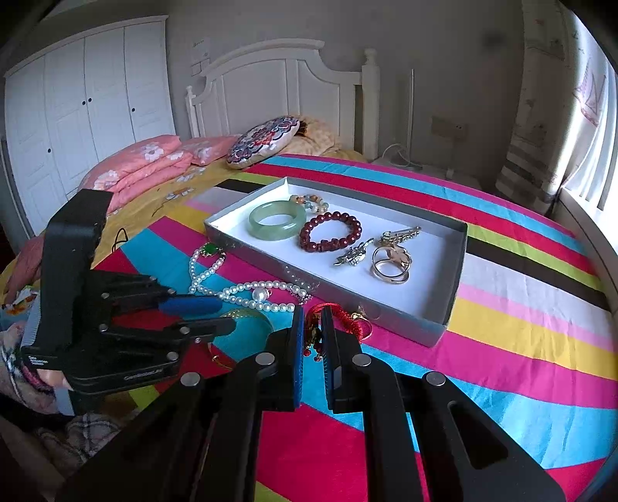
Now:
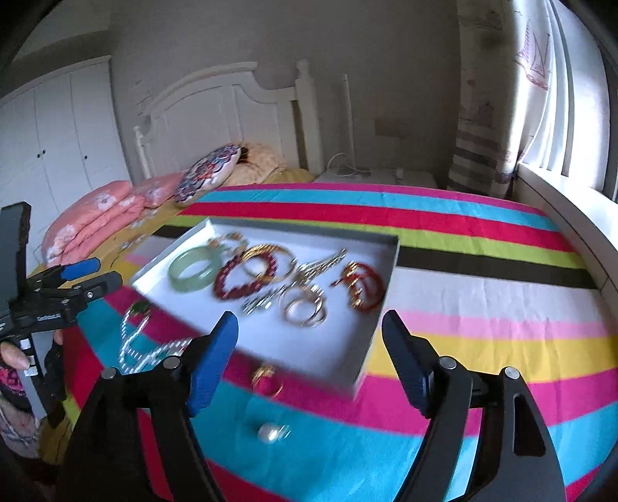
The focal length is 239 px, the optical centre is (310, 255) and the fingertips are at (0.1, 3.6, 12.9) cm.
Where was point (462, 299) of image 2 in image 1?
[510, 287]
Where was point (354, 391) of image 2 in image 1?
[441, 335]
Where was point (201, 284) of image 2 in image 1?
[285, 234]
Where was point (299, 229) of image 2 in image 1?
[377, 203]
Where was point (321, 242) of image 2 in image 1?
[399, 217]
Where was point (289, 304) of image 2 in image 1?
[376, 262]
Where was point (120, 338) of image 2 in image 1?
[189, 275]
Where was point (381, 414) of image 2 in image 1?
[452, 364]
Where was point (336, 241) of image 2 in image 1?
[413, 219]
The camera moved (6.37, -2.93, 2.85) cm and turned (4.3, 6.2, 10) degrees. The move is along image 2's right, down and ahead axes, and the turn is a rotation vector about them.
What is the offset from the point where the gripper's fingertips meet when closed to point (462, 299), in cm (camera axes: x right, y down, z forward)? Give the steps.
Same point in image 1: (510, 287)
Lens distortion: too large to triangulate
Depth by eye ~ 19.6 cm
Right of the camera ~ 14.9 cm
Down from the camera ~ 4.4 cm
Offset = (right, down, depth) - fingertips = (14.9, 4.4, 19.6) - (0.1, 3.6, 12.9) = (14.8, 0.8, 6.7) cm
Between the fingers? no
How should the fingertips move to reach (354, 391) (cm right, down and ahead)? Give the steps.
Same point in image 1: (441, 335)
Lens distortion: too large to triangulate
Depth by eye ~ 12.9 cm
Right of the camera ~ 2.7 cm
Down from the camera ~ 8.4 cm
Offset = (right, down, depth) - fingertips = (2.7, 8.4, 12.9) - (0.1, 3.6, 12.9) = (2.6, 4.8, 0.0) cm
Between the fingers? no
